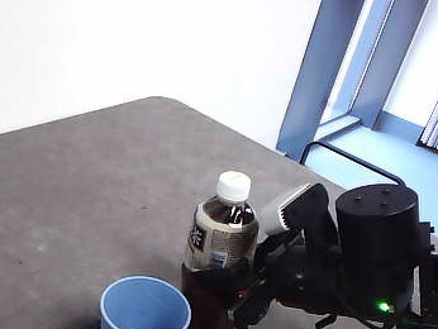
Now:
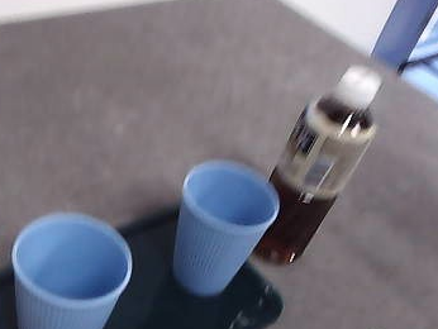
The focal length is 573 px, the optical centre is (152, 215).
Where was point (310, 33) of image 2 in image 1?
[214, 134]
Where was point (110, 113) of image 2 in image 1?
[31, 232]
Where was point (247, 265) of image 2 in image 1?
out of view
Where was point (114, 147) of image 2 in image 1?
[37, 266]
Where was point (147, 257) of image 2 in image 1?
out of view
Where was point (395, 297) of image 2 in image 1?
out of view
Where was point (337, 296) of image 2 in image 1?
out of view
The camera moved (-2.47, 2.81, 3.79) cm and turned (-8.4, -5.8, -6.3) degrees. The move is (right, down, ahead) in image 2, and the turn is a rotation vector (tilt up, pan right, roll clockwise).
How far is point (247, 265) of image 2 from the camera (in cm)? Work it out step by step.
In image 1: out of view, so can't triangulate
Depth by eye ≈ 58.9 cm
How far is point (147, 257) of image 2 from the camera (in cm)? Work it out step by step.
In image 1: out of view, so can't triangulate
Depth by eye ≈ 56.9 cm
